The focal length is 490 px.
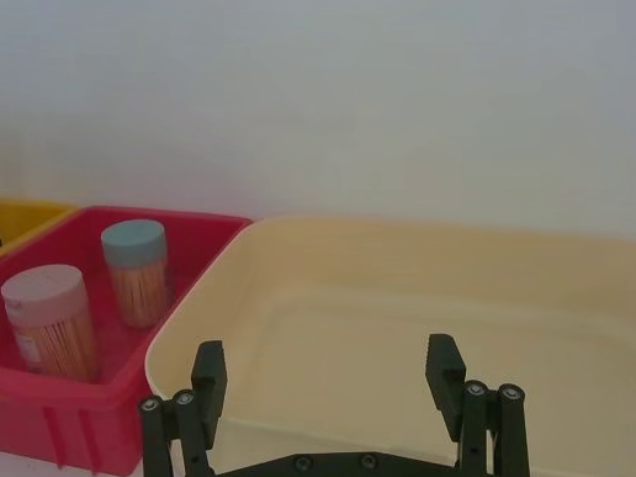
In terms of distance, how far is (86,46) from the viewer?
0.432 metres

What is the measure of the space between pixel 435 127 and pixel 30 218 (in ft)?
1.329

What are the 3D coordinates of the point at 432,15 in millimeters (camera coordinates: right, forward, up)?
(87, 375, 171)

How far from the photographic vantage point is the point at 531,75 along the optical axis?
380 mm

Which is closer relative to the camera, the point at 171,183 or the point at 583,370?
the point at 583,370

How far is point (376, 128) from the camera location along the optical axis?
1.367ft

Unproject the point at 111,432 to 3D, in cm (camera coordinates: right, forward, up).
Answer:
(-11.1, 25.6, -10.5)

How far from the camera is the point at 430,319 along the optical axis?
0.430 m

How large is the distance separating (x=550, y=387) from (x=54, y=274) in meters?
0.361

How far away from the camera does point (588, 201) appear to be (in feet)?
1.346

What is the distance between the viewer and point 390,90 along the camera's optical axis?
1.320 feet

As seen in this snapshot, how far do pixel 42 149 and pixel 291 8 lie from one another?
29.1 centimetres

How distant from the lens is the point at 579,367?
37.6 cm

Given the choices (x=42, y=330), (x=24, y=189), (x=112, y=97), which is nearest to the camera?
(x=42, y=330)

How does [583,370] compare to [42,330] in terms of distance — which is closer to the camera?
[42,330]

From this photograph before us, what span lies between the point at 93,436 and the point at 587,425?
1.016 feet

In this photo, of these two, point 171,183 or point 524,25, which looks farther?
point 171,183

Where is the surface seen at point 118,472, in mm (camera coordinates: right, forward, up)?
(-117, 278, -137)

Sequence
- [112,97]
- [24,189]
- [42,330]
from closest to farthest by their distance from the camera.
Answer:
[42,330] < [112,97] < [24,189]

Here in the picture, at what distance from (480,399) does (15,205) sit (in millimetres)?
499

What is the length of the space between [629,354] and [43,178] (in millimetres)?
567

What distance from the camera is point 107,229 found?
1.285 ft

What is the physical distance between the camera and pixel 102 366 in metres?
0.365
